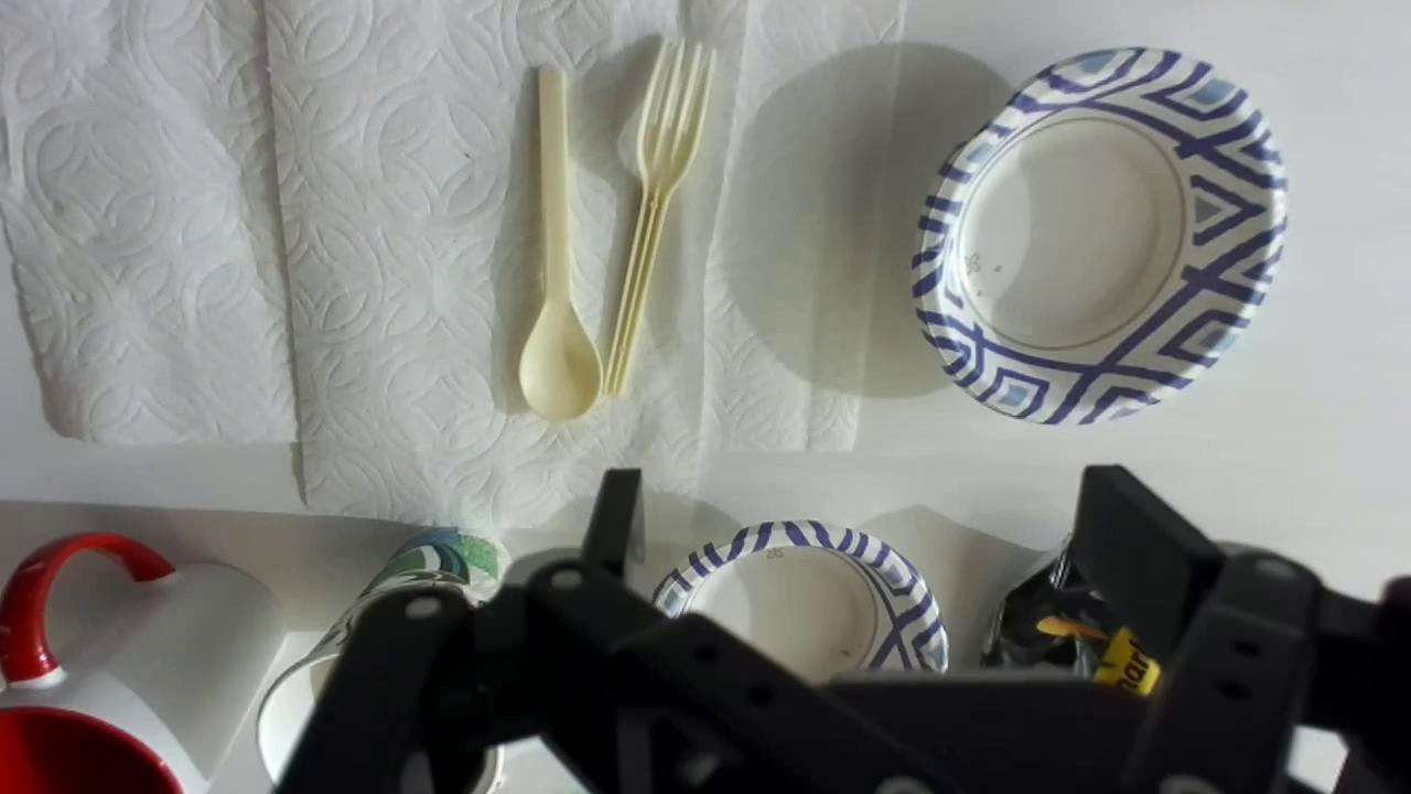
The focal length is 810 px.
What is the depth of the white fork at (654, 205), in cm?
33.4
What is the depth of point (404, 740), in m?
0.085
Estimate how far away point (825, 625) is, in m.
0.420
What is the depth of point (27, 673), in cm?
29.1
